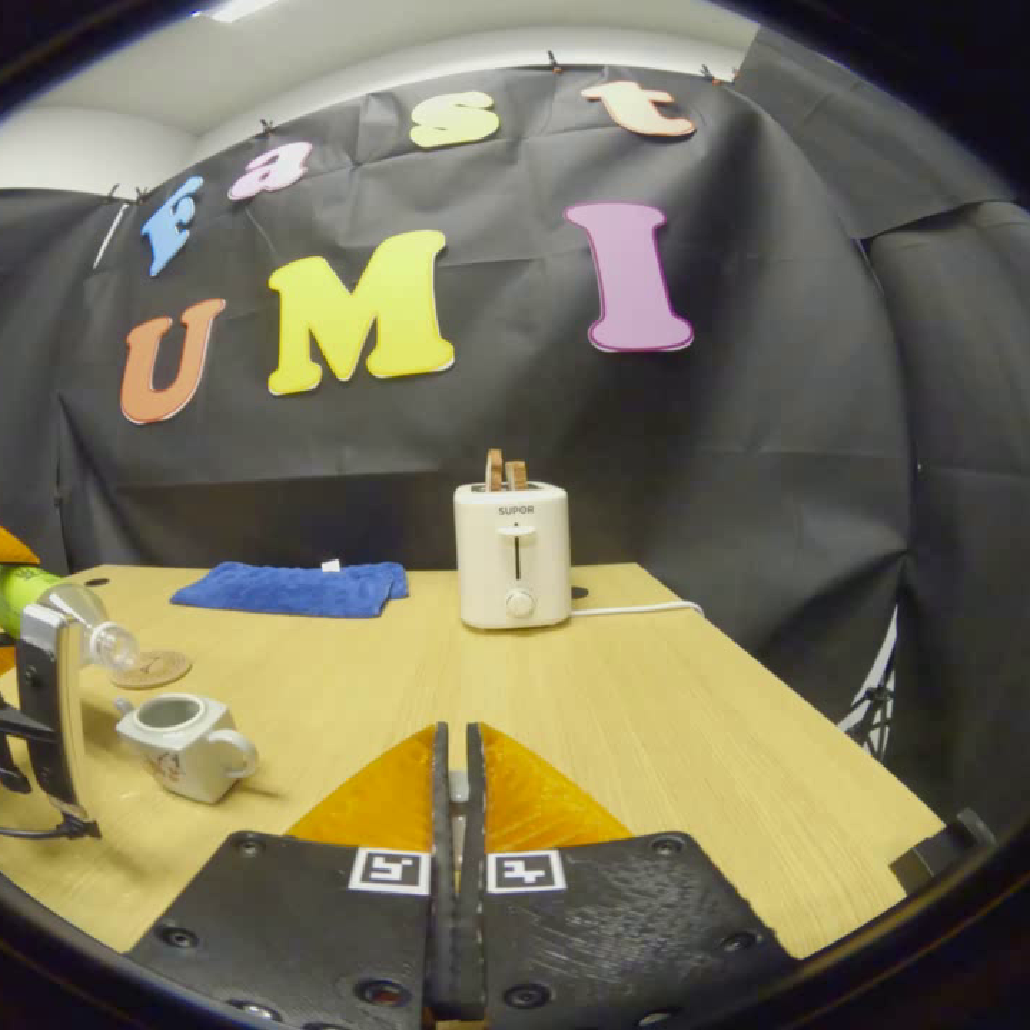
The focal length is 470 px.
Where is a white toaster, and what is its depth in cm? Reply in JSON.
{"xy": [508, 520], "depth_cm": 49.2}
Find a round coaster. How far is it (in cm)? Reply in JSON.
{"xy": [158, 667], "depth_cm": 39.4}
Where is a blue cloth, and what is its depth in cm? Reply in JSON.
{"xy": [248, 588], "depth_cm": 66.1}
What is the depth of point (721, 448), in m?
0.647
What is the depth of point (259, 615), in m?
0.594
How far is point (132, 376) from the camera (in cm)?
92.7
